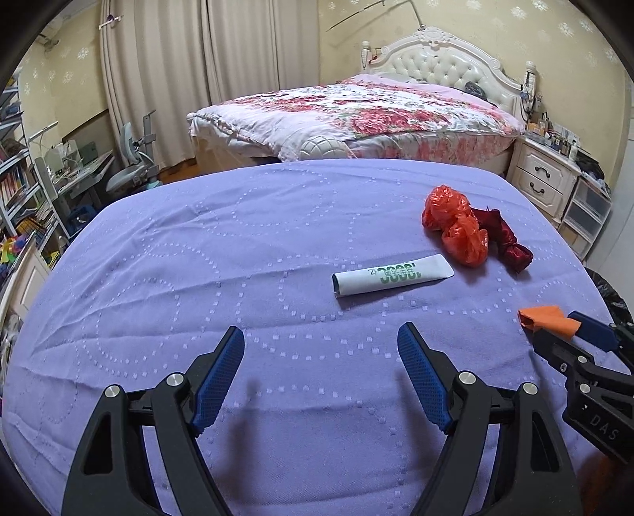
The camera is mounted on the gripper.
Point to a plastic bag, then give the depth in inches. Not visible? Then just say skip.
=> <456, 224>, 6.5 inches
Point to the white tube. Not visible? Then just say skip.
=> <392, 280>
